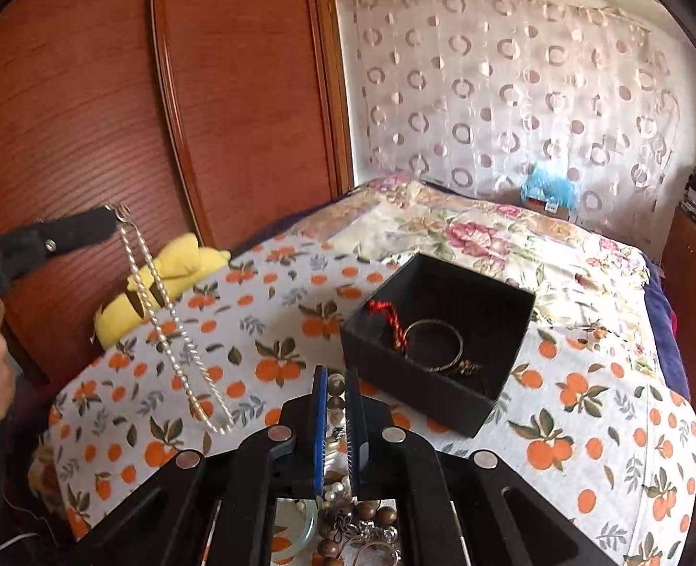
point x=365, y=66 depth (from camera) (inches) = 69.4
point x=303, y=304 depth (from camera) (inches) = 13.2
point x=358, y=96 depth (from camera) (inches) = 76.4
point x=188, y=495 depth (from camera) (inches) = 1.8
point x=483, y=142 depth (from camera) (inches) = 65.3
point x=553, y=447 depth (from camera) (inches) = 6.5
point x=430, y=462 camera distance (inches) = 2.5
